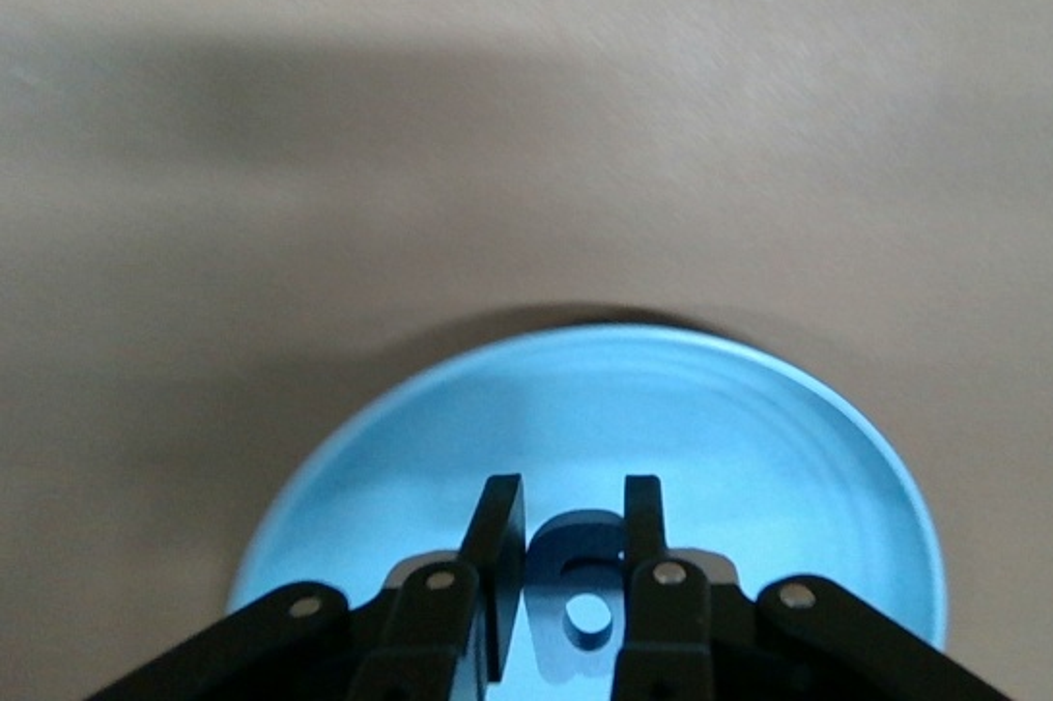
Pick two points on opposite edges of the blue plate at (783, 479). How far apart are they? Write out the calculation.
True span ≈ 15.9 cm
Edges: (310, 458), (918, 493)
Span in the image = √((918 − 310)² + (493 − 458)²) = 609 px
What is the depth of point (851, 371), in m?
0.22
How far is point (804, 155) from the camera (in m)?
0.21
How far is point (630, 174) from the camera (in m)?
0.20
